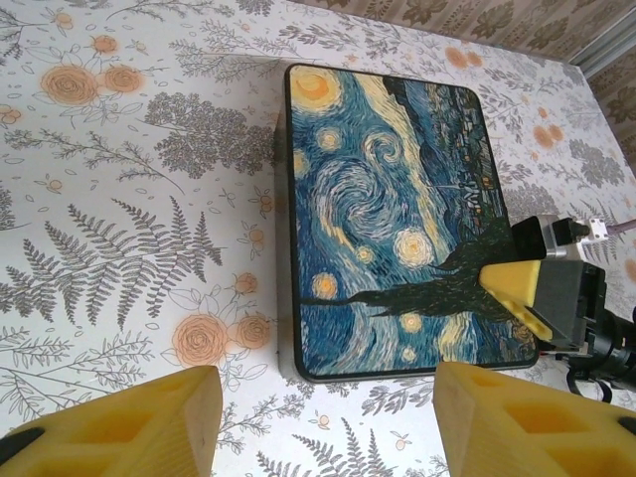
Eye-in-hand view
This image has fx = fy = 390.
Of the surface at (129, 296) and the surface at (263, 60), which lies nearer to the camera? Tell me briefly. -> It's the surface at (129, 296).
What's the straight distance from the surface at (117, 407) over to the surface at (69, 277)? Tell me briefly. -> They're about 24.5 centimetres apart.
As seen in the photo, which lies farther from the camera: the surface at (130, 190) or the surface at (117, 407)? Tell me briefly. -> Looks like the surface at (130, 190).
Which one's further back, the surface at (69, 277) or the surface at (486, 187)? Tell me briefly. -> The surface at (486, 187) is farther.
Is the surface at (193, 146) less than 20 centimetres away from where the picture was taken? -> no
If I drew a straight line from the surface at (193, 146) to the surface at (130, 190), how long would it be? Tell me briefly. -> It's about 6.9 centimetres.
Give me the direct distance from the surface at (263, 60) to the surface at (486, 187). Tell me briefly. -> Just about 26.9 centimetres.
